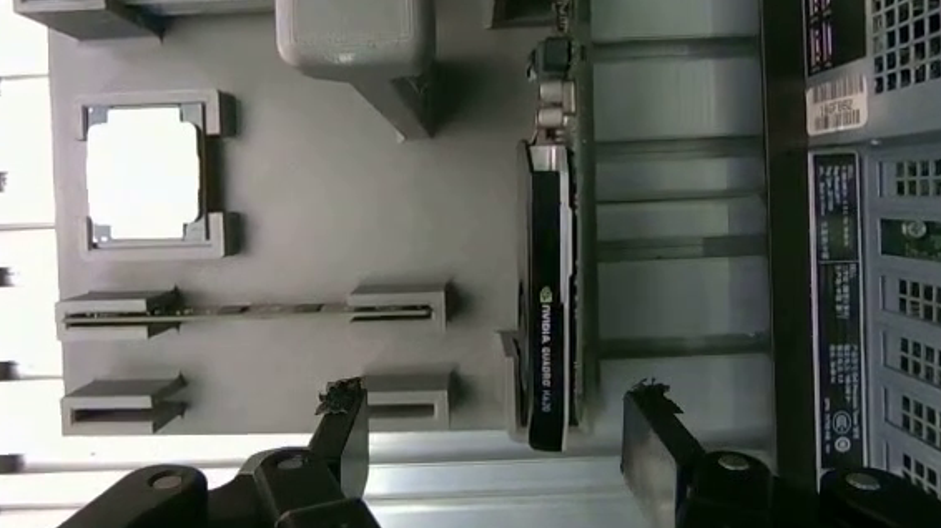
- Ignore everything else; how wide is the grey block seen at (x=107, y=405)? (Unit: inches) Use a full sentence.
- In reality, the grey block seen at (x=107, y=405) is 0.8 inches wide.
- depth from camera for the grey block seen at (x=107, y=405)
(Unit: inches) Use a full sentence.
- The distance from the camera to the grey block seen at (x=107, y=405) is 9.4 inches.
